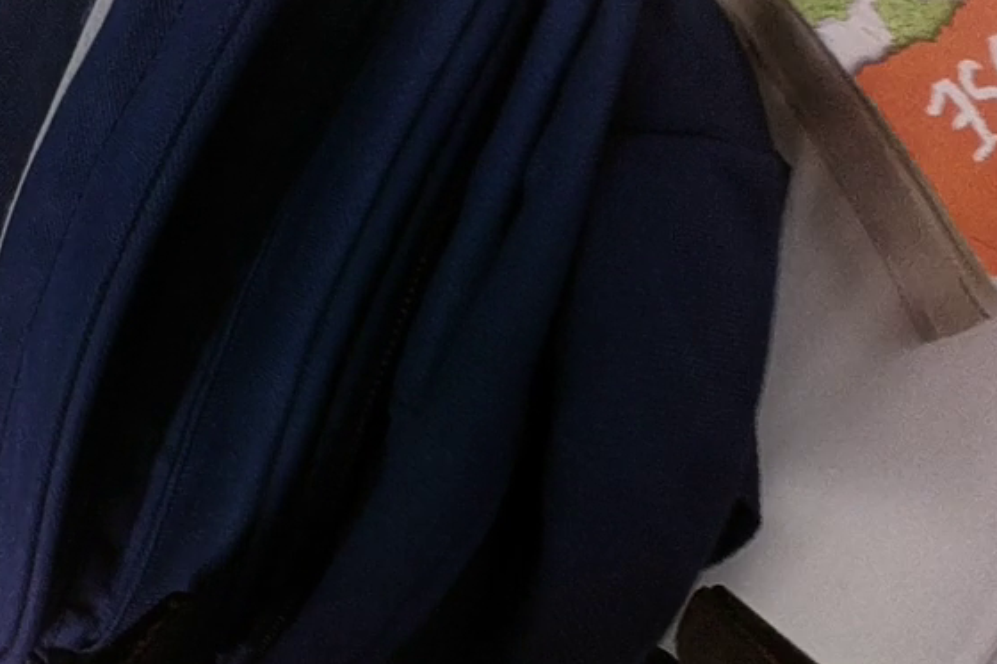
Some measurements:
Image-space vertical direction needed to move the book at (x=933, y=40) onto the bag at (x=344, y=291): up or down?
down

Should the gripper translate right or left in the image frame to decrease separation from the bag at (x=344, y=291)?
left

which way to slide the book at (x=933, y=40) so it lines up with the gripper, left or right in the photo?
left

